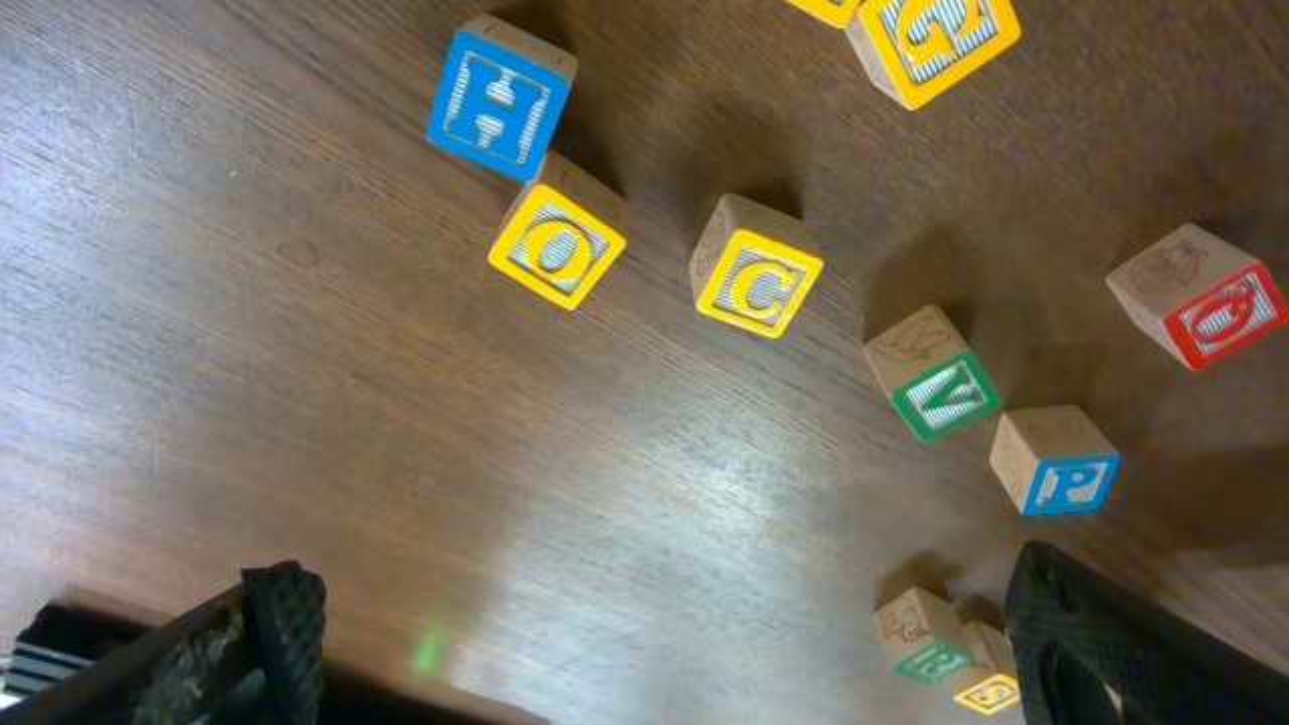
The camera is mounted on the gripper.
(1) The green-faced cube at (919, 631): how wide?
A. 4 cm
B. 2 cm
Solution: A
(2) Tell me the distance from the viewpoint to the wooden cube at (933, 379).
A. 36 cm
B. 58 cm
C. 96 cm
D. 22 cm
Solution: D
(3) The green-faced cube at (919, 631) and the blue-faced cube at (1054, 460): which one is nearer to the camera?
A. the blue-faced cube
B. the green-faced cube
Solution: A
